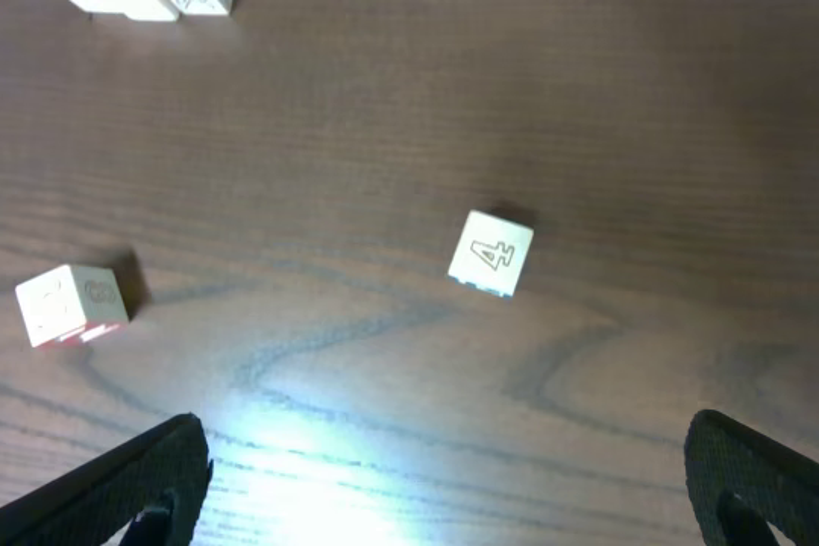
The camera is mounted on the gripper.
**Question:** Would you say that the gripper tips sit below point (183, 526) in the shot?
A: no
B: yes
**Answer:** A

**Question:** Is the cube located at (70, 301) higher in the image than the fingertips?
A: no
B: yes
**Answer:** B

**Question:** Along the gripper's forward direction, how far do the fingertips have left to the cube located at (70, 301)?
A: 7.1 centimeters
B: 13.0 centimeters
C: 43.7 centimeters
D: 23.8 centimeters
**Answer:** B

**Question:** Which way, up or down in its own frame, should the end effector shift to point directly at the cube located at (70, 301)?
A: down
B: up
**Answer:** A

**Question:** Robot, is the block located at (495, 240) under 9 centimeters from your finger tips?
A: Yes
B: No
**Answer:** B

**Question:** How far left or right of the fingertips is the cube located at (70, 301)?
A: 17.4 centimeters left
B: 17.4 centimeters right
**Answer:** A

